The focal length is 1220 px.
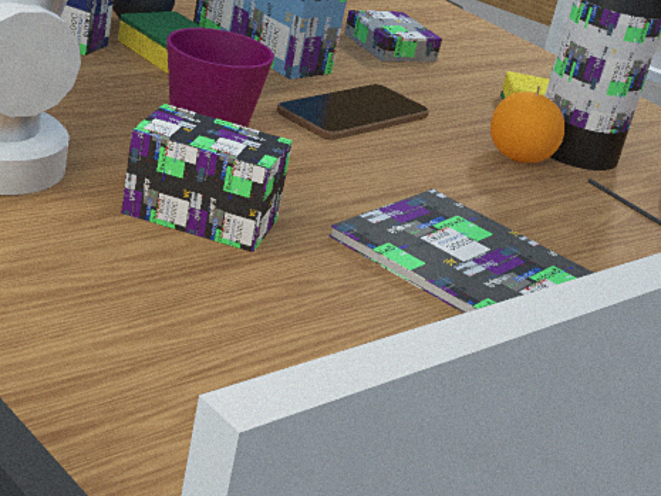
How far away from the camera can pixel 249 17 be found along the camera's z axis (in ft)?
4.107

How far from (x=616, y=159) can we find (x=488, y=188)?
17.5 centimetres

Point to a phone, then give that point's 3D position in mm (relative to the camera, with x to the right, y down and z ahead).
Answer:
[351,111], at (20, -130, 1160)

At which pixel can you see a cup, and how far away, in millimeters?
(212, 80), 1005 millimeters

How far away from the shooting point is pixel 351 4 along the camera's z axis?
1507 millimetres

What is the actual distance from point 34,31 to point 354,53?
55.0cm

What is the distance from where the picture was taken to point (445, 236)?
3.140ft

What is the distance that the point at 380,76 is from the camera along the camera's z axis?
4.241 ft

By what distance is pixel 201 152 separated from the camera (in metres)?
0.868

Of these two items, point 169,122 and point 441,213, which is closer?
point 169,122

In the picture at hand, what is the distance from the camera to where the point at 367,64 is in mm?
1317

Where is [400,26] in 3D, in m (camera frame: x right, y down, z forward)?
(0.078, -0.249, 1.368)

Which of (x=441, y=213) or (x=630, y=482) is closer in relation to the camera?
(x=630, y=482)

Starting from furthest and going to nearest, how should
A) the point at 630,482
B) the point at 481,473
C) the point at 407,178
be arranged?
the point at 407,178
the point at 630,482
the point at 481,473

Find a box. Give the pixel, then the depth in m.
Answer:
(205, 176), 0.875 m

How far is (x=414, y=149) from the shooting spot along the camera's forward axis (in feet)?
3.702

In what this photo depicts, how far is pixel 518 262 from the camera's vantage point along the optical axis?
3.091ft

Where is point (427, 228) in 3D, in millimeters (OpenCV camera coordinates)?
(76, -16, 964)

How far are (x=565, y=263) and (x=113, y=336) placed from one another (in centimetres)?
37.5

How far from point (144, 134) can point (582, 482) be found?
0.458 metres
